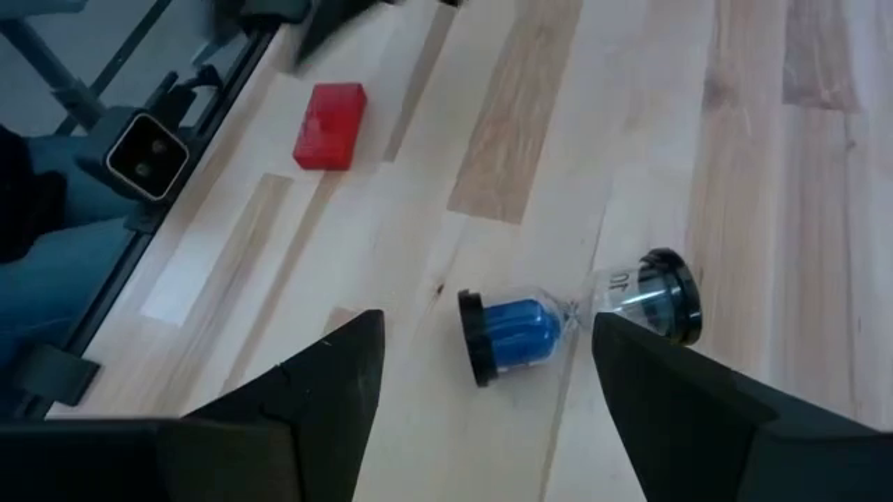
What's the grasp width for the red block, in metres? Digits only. 0.036
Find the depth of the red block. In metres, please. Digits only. 0.295
